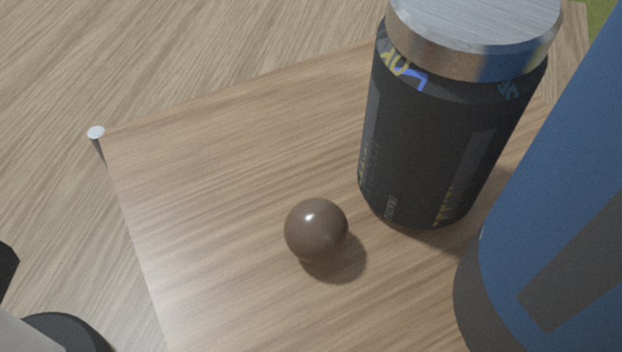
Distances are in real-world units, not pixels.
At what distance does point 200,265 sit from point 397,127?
4.37 inches

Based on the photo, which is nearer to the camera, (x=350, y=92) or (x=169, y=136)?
(x=169, y=136)

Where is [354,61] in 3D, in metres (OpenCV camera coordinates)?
(0.028, -0.073, 0.297)

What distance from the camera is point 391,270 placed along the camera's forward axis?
0.21 meters

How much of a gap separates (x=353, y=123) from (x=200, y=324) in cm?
13.7

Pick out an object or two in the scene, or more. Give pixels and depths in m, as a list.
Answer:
- ball [316,230]: 0.194 m

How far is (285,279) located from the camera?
211 mm

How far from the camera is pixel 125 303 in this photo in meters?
0.42

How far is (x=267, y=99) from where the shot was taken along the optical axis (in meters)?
0.28

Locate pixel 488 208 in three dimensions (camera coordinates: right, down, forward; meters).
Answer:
(0.090, 0.016, 0.233)

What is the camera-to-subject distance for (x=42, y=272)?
1.435ft

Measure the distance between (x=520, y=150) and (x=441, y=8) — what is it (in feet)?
0.45

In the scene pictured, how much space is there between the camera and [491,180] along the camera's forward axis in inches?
9.57

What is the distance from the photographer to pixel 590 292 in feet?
0.38

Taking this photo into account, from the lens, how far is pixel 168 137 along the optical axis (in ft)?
0.85

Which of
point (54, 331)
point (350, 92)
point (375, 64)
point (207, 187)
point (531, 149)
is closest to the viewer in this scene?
point (531, 149)

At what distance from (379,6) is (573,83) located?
1.995 feet

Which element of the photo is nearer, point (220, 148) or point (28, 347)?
point (220, 148)
